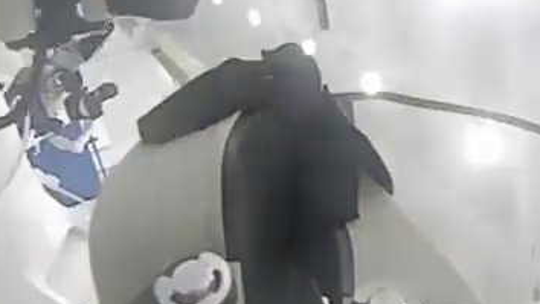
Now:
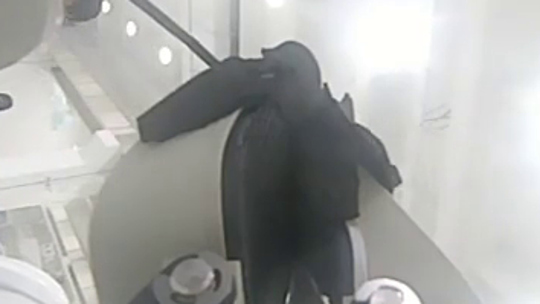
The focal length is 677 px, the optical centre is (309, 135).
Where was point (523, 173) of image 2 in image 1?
out of view
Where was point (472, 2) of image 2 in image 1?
out of view
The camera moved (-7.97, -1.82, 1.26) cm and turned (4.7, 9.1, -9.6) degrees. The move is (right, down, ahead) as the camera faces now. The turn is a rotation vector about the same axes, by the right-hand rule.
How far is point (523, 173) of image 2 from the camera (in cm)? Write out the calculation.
Match in image 1: out of view, so can't triangulate
Depth ≈ 489.8 cm
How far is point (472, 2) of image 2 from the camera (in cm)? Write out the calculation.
Match in image 1: out of view, so can't triangulate
Depth ≈ 506.8 cm
